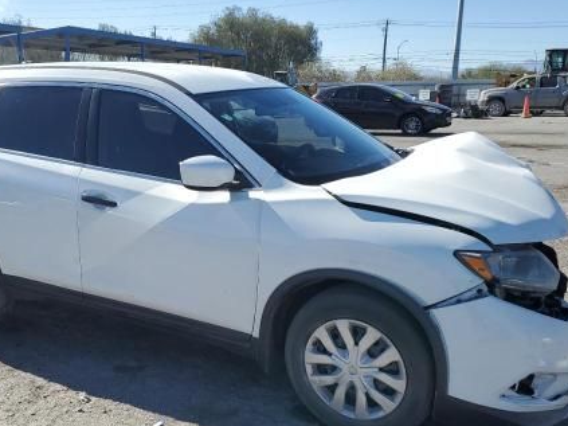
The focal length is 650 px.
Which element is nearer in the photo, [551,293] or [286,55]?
[551,293]

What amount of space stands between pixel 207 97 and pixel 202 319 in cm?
124

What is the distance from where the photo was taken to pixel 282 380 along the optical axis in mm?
3852

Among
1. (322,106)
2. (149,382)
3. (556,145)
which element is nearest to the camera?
(149,382)

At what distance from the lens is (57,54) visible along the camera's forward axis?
42.5 meters

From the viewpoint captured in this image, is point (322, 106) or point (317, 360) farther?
point (322, 106)

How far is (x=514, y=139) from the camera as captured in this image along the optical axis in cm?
1999

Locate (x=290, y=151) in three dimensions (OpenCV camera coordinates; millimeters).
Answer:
(34, -338, 3626)

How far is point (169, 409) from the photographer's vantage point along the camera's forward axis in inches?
137

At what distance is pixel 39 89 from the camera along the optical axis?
4.15 m

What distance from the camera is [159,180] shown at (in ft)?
11.7

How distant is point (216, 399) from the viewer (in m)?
3.61

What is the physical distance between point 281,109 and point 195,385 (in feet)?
5.77

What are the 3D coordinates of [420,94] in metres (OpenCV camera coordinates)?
(8.04, -6.94, 39.62)

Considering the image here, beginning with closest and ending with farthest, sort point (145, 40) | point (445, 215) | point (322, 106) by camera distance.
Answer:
point (445, 215) < point (322, 106) < point (145, 40)

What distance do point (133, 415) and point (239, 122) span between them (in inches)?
66.9

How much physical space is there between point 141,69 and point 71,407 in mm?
2035

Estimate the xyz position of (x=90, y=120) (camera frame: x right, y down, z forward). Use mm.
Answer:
(-1162, -556, 3887)

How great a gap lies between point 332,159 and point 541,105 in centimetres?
3279

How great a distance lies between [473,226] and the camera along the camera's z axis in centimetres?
292

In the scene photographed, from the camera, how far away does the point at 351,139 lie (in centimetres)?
418

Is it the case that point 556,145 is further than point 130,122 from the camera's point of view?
Yes

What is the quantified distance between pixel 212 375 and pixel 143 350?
61 centimetres
